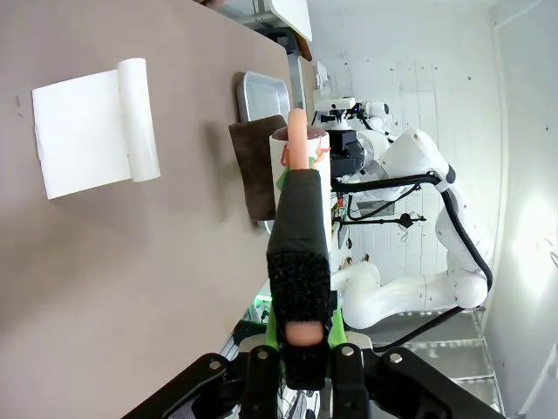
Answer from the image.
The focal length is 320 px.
Which has the larger depth value, pixel (x=300, y=116) or pixel (x=511, y=76)? Answer in a sentence.
Answer: I'd go with pixel (x=511, y=76).
What's the range from the camera to pixel (x=84, y=240) in inches? Tell me briefly.
Answer: Roughly 10.8 in from the viewpoint.
Not the pixel distance, the real one: how far is pixel (x=300, y=116) from pixel (x=511, y=76) in inches? Tell me briefly.
Answer: Close to 139.3 in.
Of pixel (x=492, y=338) and pixel (x=89, y=85), which has the smaller depth? Tell me briefly.
Answer: Pixel (x=89, y=85).
Range to pixel (x=82, y=183) in inches? Tell me briefly.
Answer: Estimated at 9.6 in.
Range to pixel (x=527, y=101) in inches? Tell me briefly.
Answer: About 85.2 in.
